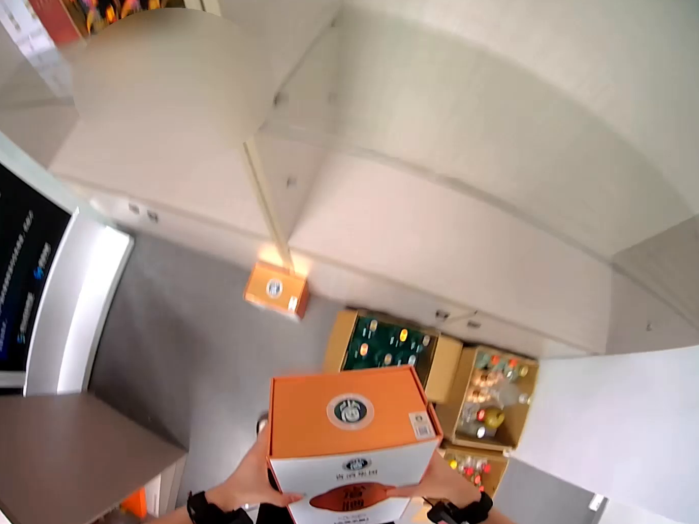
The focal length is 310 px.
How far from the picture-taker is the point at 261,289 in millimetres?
952

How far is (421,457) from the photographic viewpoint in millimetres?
277

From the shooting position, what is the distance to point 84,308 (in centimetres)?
108.7

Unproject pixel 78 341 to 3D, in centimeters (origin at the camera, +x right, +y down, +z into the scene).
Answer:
(-129.5, 36.1, 103.9)

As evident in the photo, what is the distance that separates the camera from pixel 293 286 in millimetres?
974

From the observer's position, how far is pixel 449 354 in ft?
3.63

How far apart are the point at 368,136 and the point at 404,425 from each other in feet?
2.24

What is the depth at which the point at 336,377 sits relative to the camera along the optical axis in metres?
0.34

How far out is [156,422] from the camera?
3.460 feet

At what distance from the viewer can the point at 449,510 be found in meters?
0.32

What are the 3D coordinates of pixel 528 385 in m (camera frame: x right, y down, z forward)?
(0.745, 0.495, 1.063)

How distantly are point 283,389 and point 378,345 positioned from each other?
79.5 centimetres

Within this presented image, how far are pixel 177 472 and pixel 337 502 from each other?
103.8 centimetres

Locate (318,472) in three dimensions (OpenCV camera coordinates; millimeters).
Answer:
(-29, 210, 260)

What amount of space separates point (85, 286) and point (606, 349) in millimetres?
2192

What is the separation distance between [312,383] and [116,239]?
1.44 m

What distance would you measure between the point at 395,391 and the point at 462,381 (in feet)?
3.00

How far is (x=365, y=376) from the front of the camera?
0.34 metres
